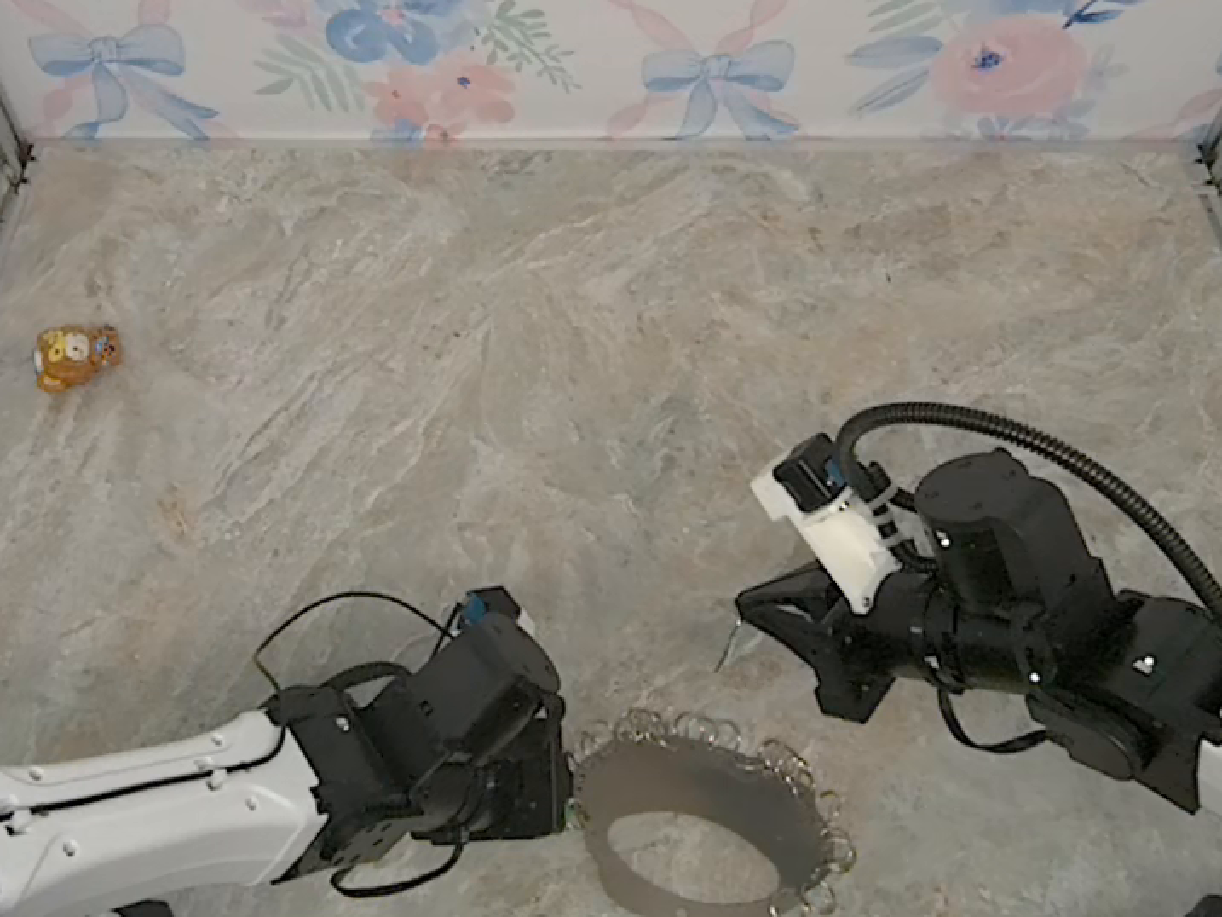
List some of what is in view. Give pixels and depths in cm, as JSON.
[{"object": "small brown bear toy", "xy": [63, 357], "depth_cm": 103.7}]
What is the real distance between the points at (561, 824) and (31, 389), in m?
0.574
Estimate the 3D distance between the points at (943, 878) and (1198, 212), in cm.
69.7
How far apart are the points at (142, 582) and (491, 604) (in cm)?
30.2
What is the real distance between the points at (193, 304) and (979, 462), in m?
0.714
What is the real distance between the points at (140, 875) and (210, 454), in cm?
53.5
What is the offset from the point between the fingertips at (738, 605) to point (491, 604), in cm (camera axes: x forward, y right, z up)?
2.7, -15.3, -0.6
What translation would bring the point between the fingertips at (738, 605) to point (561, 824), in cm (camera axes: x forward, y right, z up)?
-4.0, -11.0, -11.7
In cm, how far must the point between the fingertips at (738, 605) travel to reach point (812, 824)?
17.7
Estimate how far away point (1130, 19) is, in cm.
115.7
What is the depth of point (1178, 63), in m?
1.197
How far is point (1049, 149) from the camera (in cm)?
125.0
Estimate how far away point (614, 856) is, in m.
0.832
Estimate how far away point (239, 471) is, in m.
1.012
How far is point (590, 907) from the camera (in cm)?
81.4
